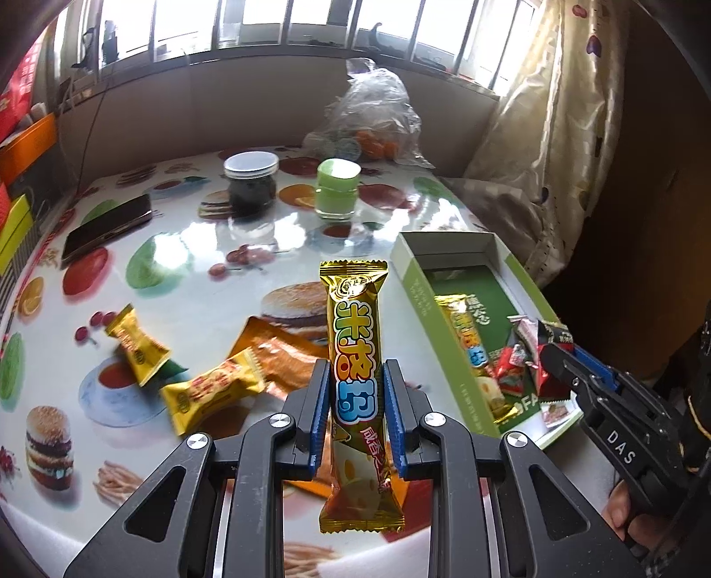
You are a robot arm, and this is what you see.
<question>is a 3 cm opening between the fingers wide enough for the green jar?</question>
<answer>nope</answer>
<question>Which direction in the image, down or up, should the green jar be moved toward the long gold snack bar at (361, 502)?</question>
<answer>down</answer>
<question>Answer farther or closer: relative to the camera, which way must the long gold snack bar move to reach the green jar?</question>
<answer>farther</answer>
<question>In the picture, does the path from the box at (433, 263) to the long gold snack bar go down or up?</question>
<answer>down</answer>
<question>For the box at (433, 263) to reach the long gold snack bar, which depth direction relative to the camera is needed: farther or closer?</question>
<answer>closer</answer>
